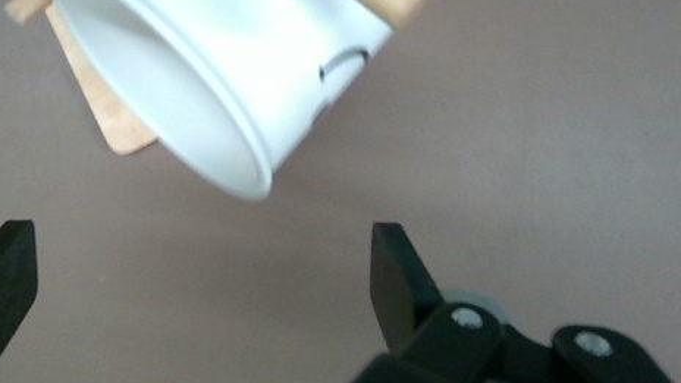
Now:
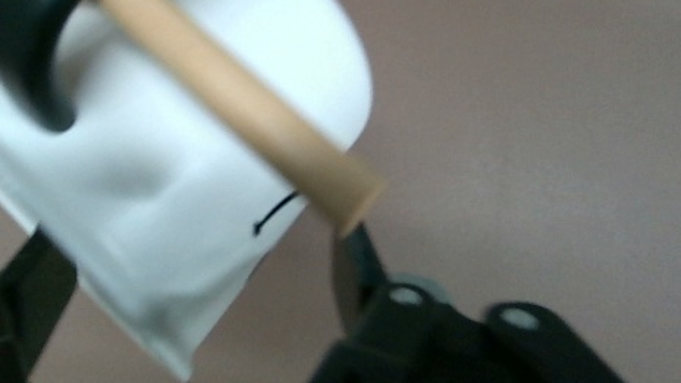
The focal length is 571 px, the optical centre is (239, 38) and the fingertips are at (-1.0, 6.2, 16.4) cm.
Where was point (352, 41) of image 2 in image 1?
out of view
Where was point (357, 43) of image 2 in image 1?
out of view
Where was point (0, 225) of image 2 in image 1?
[75, 142]
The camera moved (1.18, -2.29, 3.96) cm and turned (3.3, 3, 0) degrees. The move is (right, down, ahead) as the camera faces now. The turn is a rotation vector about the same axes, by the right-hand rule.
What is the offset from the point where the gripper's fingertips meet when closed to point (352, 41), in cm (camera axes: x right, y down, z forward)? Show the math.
Same point in image 1: out of view, so can't triangulate
Estimated depth ≈ 14.5 cm
Right of the camera = (x - centre x) * depth / focal length = (352 - 239) * 14.5 / 571 = 2.9 cm
Down from the camera = (y - centre y) * depth / focal length = (41 - 38) * 14.5 / 571 = 0.1 cm
From the fingertips = (right, down, depth) - fingertips = (2.9, 0.1, 14.5) - (-1.0, 6.2, 16.4) = (3.9, -6.1, -1.9) cm
Between the fingers? no
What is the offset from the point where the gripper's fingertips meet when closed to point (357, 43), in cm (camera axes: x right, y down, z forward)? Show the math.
Same point in image 1: out of view, so can't triangulate
Estimated depth ≈ 14.7 cm
Right of the camera = (x - centre x) * depth / focal length = (357 - 239) * 14.7 / 571 = 3.0 cm
Down from the camera = (y - centre y) * depth / focal length = (43 - 38) * 14.7 / 571 = 0.1 cm
From the fingertips = (right, down, depth) - fingertips = (3.0, 0.1, 14.7) - (-1.0, 6.2, 16.4) = (4.0, -6.1, -1.7) cm
Between the fingers? no
